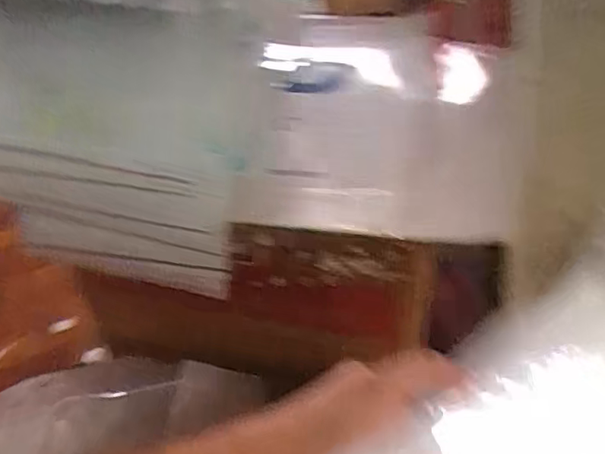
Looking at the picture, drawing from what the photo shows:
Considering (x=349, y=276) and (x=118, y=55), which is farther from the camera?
(x=349, y=276)

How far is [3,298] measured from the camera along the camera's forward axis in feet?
4.816

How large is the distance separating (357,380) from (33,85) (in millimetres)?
493

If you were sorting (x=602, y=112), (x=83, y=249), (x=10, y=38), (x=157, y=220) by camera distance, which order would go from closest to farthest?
(x=10, y=38), (x=157, y=220), (x=83, y=249), (x=602, y=112)

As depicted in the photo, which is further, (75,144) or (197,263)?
(197,263)

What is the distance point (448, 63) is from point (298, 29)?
0.303 m

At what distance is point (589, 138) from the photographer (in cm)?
87.8

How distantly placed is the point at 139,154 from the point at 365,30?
61.8 centimetres

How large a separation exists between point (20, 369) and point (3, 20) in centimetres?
101.6

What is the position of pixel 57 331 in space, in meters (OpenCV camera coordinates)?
(-0.633, 0.271, 1.402)

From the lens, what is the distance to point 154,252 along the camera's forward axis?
737 mm

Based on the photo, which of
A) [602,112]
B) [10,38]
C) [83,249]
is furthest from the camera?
[602,112]

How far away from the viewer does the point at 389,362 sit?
1.068 feet

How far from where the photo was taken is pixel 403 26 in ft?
3.419

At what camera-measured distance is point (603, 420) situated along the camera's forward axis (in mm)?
318

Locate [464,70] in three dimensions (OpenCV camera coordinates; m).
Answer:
(0.314, -0.305, 1.103)

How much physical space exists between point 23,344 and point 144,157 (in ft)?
3.330

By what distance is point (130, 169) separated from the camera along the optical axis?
0.615 m

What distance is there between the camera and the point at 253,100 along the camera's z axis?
2.524 ft

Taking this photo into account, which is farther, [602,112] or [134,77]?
[602,112]

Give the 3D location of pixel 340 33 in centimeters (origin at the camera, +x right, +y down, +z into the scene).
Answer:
(7.0, -36.4, 105.0)

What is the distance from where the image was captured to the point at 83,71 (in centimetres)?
61.1

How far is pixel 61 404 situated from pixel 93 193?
49.9 cm
